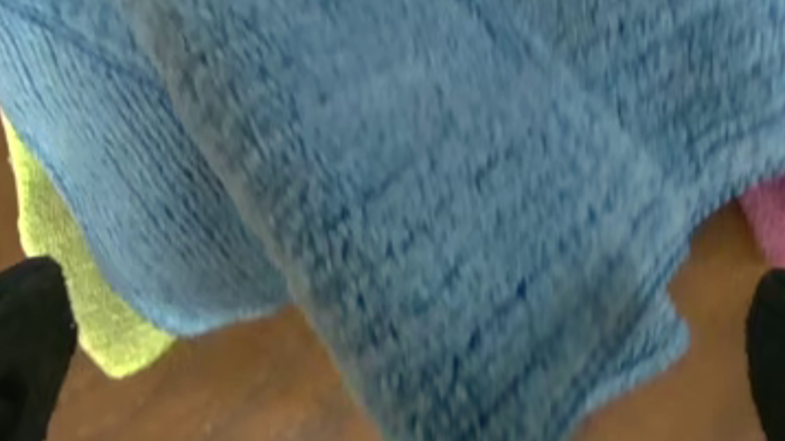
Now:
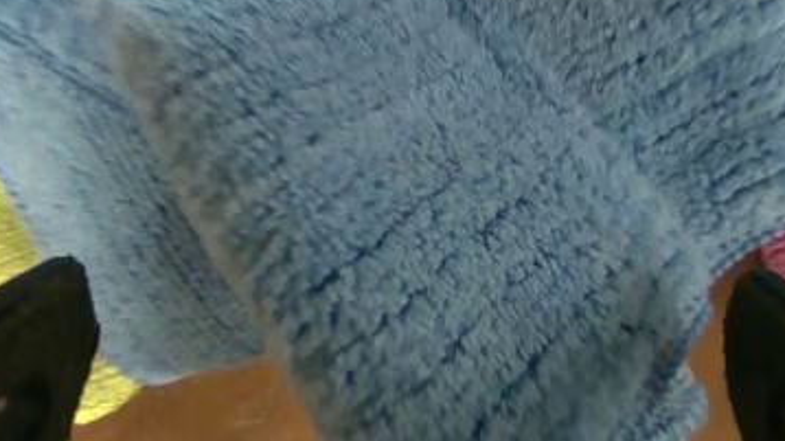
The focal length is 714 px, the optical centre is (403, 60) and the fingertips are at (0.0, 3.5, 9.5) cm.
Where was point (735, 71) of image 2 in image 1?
[709, 35]
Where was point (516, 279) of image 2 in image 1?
[505, 218]
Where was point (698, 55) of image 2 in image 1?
[674, 21]
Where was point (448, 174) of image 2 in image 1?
[444, 128]
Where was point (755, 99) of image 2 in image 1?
[728, 61]
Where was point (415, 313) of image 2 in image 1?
[416, 245]
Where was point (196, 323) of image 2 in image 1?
[221, 275]
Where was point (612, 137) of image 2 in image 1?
[597, 97]
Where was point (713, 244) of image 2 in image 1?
[692, 194]
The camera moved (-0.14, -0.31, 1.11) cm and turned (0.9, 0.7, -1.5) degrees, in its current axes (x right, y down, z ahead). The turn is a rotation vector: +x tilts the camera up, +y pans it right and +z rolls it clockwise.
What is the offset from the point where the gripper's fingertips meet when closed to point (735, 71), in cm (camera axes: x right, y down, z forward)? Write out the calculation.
Match in image 1: (709, 35)
Lens distortion: small
With the camera's turn undone = (709, 35) rotated by (-0.9, -0.7, 1.5) degrees = (699, 54)
Disparity in x = 699 - 735 = -36 px
Pixels from centre = 699 - 403 = 296 px
Depth = (focal length * move right - pixels from centre * move ahead) / disparity = (714 * (-0.14) - 296 * 1.11) / (-36) = (-99.96 - 328.56) / (-36) = -428.52 / (-36) = 11.9 cm
Right of the camera = (x - centre x) * depth / focal length = (735 - 403) * 11.9 / 714 = 5.5 cm
Down from the camera = (y - centre y) * depth / focal length = (71 - 60) * 11.9 / 714 = 0.2 cm
From the fingertips = (right, down, depth) - fingertips = (5.5, 0.2, 11.9) - (0.0, 3.5, 9.5) = (5.5, -3.3, 2.4) cm
Between the fingers? no
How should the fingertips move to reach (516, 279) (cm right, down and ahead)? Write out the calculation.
Match in image 1: (505, 218)
Lens distortion: small
With the camera's turn undone = (505, 218) rotated by (-0.9, -0.7, 1.5) degrees = (492, 232)
Disparity in y = 232 - 279 = -47 px
Pixels from centre = 232 - 60 = 172 px
Depth = (focal length * move down - pixels from centre * move ahead) / disparity = (714 * (-0.31) - 172 * 1.11) / (-47) = (-221.34 - 190.92) / (-47) = -412.26 / (-47) = 8.8 cm
Right of the camera = (x - centre x) * depth / focal length = (516 - 403) * 8.8 / 714 = 1.4 cm
Down from the camera = (y - centre y) * depth / focal length = (279 - 60) * 8.8 / 714 = 2.7 cm
From the fingertips = (right, down, depth) - fingertips = (1.4, 2.7, 8.8) - (0.0, 3.5, 9.5) = (1.4, -0.8, -0.7) cm
Between the fingers? maybe
